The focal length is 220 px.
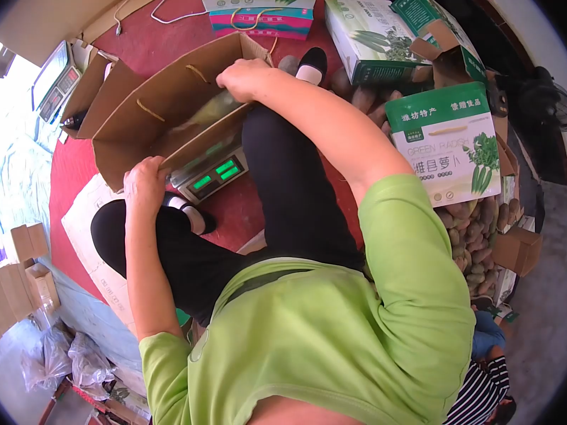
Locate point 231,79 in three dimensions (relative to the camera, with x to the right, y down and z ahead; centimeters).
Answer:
(-7.5, -19.9, 27.3)

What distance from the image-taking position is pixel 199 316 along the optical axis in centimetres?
39.5

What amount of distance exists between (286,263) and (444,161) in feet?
1.74

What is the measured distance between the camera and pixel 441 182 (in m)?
0.52

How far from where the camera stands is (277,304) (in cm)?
27.0

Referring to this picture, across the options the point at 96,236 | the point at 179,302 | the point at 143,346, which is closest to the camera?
the point at 143,346

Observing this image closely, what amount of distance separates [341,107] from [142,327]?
0.40m

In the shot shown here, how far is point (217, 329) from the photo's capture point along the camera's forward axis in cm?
24.8

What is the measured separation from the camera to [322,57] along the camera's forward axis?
530mm

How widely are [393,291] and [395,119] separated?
1.765 ft

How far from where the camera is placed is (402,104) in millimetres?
486

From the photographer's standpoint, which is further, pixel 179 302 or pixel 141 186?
pixel 179 302

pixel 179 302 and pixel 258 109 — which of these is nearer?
pixel 258 109

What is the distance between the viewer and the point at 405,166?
0.19 meters

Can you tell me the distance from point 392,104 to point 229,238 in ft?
2.17

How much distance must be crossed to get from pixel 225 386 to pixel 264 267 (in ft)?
0.72

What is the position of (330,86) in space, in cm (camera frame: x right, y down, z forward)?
(16.3, -42.7, 63.8)

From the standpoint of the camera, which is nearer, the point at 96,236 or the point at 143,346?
the point at 143,346

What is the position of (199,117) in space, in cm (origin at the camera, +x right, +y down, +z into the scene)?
(-18.3, -20.9, 42.0)

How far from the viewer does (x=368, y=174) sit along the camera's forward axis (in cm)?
20.2

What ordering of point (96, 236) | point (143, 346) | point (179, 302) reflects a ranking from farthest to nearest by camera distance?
point (179, 302)
point (96, 236)
point (143, 346)

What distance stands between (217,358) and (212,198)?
576mm

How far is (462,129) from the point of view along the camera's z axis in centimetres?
41.6
